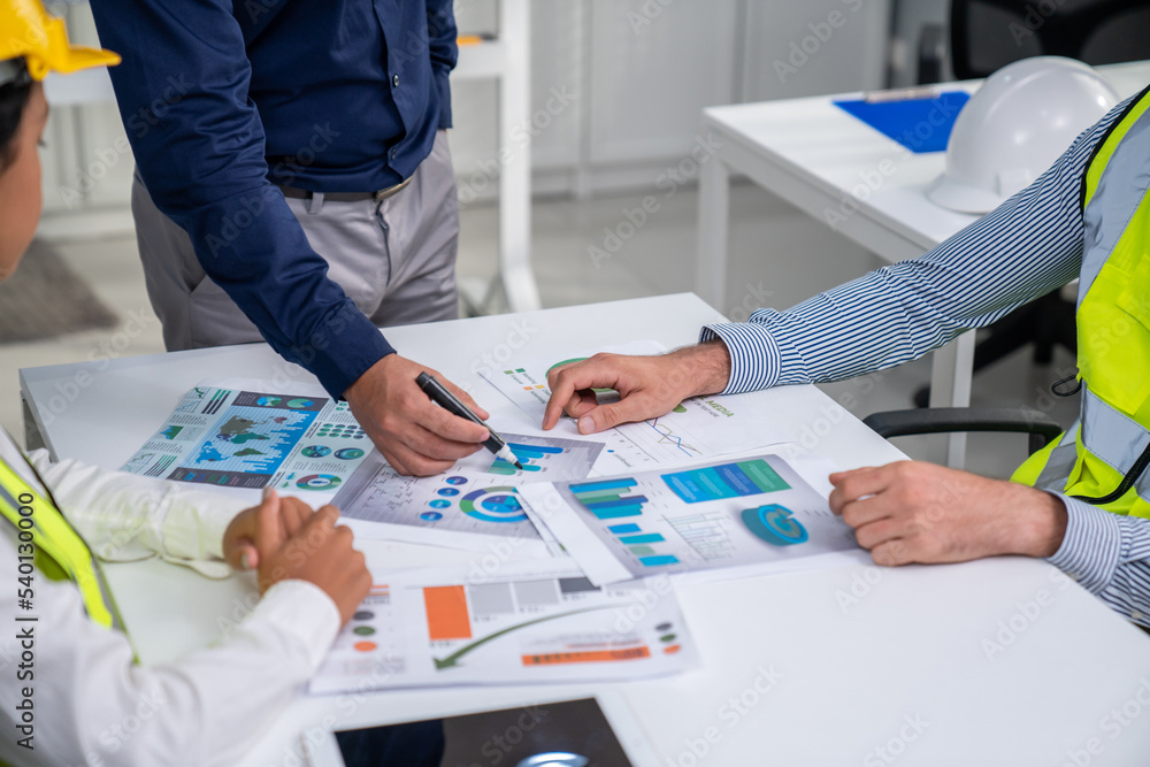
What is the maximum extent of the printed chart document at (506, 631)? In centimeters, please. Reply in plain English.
The true length of the printed chart document at (506, 631), not its pixel size, is 27.6 cm.
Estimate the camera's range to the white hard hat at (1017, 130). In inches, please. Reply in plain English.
Relative to the camera, the white hard hat at (1017, 130) sits at a depth of 84.8 in.
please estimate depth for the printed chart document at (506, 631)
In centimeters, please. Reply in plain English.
From the lens, the printed chart document at (506, 631) is about 133.1 cm away.
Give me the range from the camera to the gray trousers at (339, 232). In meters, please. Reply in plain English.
The gray trousers at (339, 232) is at a depth of 1.961 m.
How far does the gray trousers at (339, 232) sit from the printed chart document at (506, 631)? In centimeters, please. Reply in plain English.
As the crow flies, the printed chart document at (506, 631) to the gray trousers at (339, 232) is 76.5 cm.
